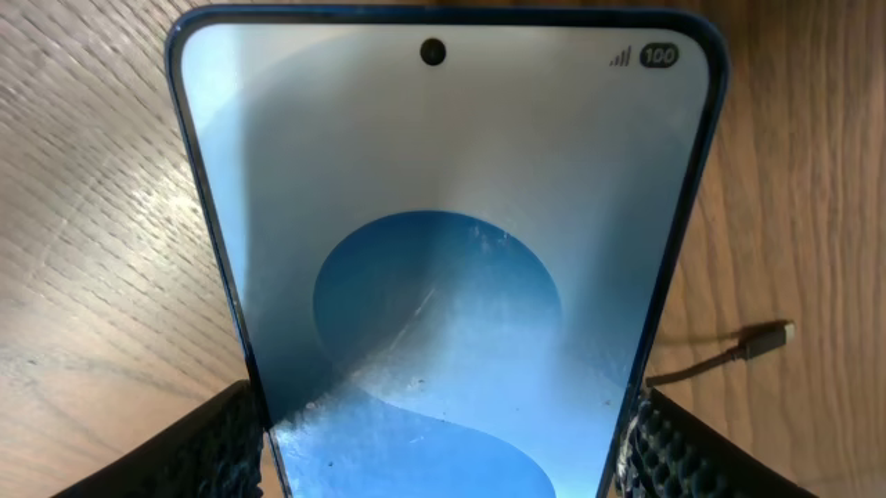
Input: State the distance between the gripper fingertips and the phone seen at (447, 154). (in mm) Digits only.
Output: 57
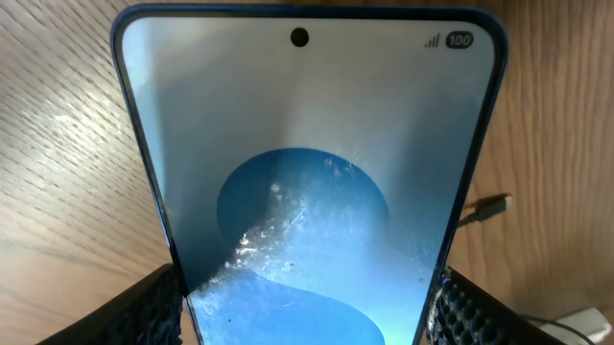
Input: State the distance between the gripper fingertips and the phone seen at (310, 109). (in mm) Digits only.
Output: 57
